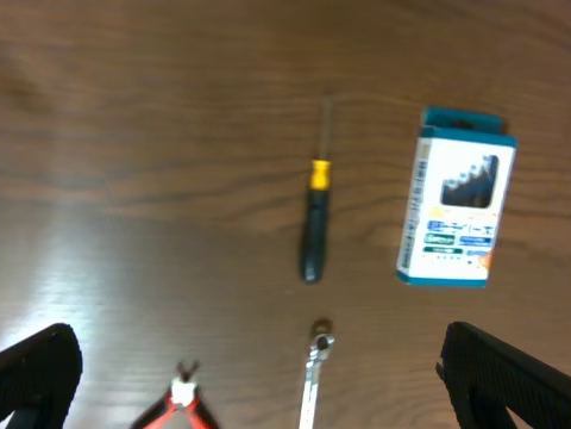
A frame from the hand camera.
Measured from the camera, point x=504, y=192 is 0.365 m away.
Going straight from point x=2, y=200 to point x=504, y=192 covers 0.416 m.
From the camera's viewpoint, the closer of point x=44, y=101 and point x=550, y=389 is point x=550, y=389.
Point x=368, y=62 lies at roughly 0.312 m from the camera.
